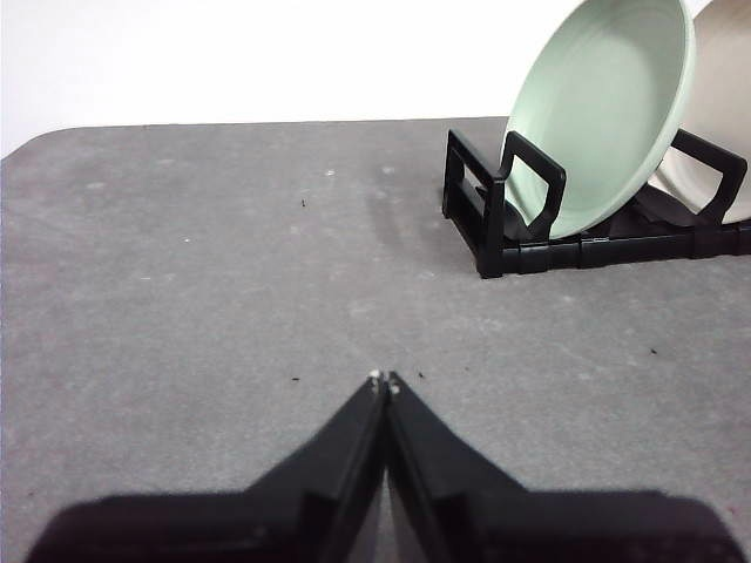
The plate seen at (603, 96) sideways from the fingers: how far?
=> Roughly 17.2 centimeters to the right.
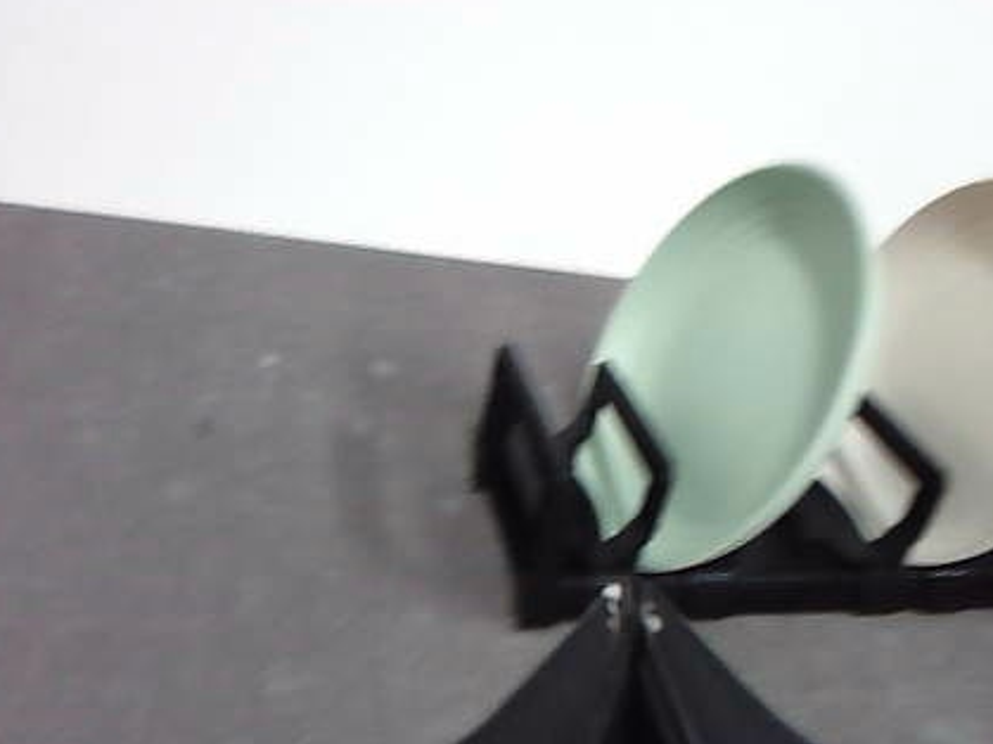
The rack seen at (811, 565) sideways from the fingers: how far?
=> Roughly 9.0 centimeters to the right.
